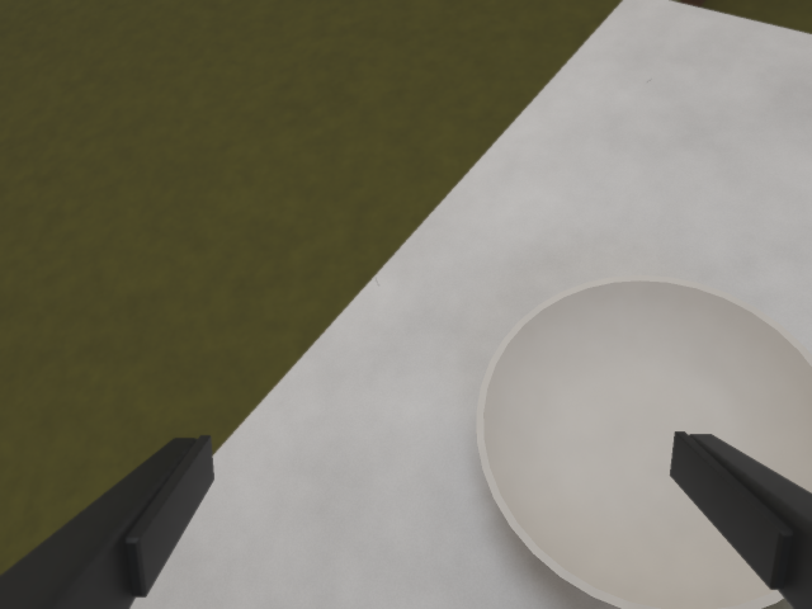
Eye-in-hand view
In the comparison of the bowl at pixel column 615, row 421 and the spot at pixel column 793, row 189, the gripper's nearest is the bowl at pixel column 615, row 421.
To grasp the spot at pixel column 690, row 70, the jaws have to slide right.
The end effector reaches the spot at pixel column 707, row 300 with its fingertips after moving 12.3 cm to the right, 0.6 cm up and 12.5 cm forward.
